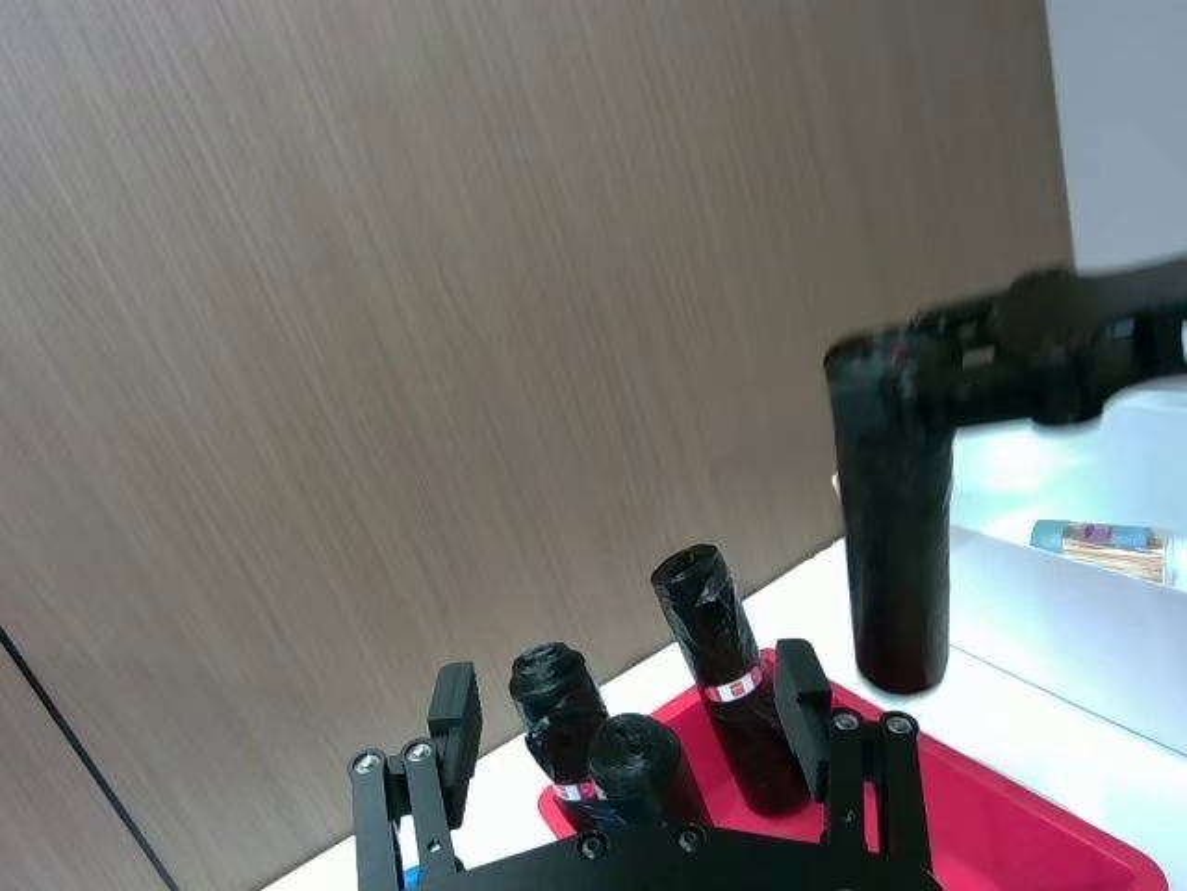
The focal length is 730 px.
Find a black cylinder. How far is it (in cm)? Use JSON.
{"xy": [694, 583], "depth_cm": 39.5}
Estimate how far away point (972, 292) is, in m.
0.74
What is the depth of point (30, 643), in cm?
43.1
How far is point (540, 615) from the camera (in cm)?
57.6
